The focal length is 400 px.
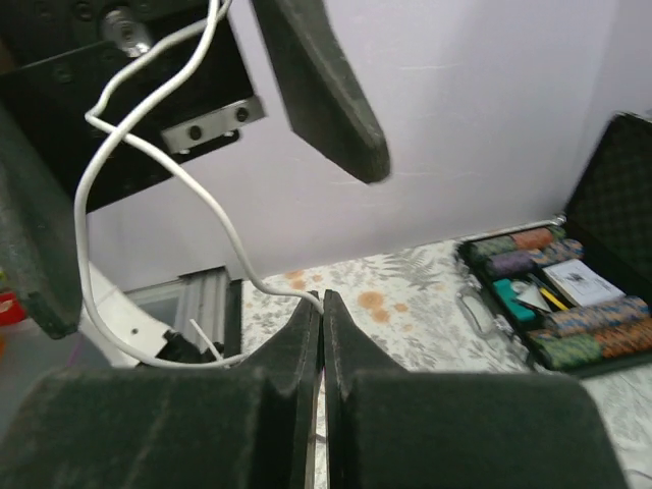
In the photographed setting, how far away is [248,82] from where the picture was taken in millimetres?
165

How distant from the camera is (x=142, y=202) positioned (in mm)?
705

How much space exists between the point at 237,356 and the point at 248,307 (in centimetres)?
13.1

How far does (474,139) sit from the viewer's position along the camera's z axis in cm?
74.2

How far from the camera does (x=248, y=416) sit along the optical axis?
3.3 centimetres

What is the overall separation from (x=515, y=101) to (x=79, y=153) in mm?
750

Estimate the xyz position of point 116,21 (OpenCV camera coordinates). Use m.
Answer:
(-0.070, -0.076, 0.133)

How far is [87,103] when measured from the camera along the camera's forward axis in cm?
13.3

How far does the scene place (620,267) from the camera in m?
0.629

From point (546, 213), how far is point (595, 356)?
0.447 m

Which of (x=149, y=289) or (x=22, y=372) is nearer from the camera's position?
(x=22, y=372)

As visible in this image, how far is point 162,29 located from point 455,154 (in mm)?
693

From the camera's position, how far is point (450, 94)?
0.683 meters

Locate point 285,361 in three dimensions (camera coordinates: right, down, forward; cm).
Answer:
(-0.8, 2.3, 8.2)

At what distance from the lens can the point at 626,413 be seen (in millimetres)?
489

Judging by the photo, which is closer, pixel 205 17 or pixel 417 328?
pixel 205 17

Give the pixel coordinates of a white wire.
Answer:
(132, 143)

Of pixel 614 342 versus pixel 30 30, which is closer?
pixel 30 30
